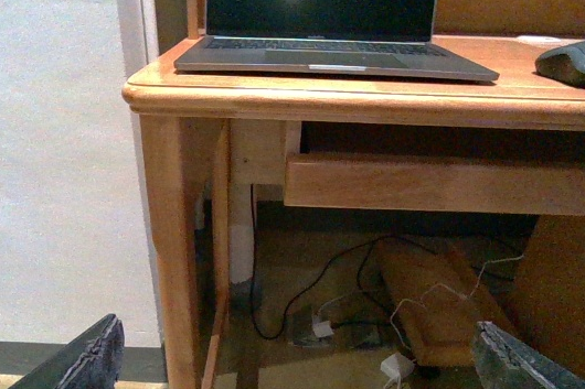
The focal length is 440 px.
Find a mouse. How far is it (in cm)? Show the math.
Position in the image: (580, 63)
Edges: (573, 43), (573, 85)
Size in the image = 85 - 43 = 42 px
Actual size: about 3.9 cm
Depth = focal length * actual size / size in the image = 440 * 3.9 / 42 = 40.9 cm
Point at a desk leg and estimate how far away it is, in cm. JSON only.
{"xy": [177, 303], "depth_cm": 50.5}
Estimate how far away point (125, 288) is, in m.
0.843
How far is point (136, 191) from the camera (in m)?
0.733
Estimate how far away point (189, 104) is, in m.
0.364
